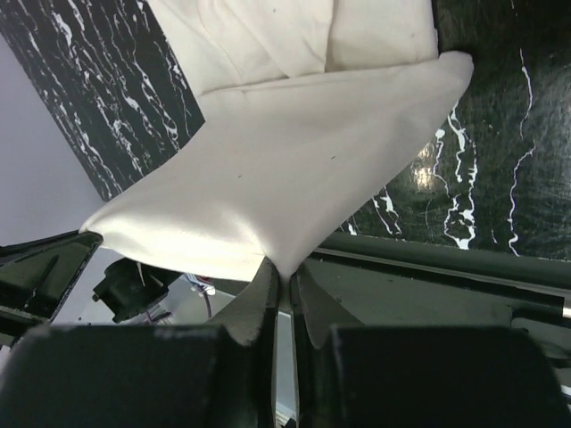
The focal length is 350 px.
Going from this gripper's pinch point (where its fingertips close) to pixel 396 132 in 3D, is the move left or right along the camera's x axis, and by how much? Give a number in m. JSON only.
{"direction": "right", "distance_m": 0.062}

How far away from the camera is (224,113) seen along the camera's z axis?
34.2 centimetres

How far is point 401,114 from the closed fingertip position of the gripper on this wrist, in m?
0.117

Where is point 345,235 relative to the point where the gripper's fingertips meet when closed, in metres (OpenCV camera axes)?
(0.061, -0.001, 0.218)

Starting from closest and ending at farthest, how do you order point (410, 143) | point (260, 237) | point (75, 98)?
point (260, 237), point (410, 143), point (75, 98)

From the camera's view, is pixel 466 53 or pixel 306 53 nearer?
pixel 466 53

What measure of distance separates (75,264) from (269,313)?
0.887 ft

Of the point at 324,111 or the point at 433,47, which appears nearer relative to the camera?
the point at 433,47

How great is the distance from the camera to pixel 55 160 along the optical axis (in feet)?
2.339

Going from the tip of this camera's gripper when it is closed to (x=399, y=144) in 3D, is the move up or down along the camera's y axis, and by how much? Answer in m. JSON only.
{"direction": "up", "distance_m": 0.060}

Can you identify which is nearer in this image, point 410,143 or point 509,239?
point 410,143

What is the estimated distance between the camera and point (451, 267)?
0.311m

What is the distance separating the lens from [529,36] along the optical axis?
0.191 m

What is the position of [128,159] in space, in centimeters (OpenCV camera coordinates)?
(-26.4, -9.7, 57.2)

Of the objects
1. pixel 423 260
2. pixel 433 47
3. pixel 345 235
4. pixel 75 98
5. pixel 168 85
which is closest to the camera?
pixel 433 47

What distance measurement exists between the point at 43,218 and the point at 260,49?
0.664m

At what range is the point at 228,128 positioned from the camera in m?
0.318

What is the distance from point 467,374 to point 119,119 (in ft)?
1.911

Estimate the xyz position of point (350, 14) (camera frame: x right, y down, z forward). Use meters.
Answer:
(0.040, -0.134, 0.228)

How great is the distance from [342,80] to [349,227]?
0.155 meters

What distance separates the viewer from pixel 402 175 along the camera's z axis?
0.286 metres

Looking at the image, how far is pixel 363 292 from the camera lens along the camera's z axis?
1.290ft

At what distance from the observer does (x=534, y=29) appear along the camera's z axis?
0.188 meters

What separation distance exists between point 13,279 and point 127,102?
291 millimetres

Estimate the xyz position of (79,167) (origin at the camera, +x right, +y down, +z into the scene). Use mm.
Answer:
(-452, -110, 748)

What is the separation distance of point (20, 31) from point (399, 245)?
665mm

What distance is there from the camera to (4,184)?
65.9 cm
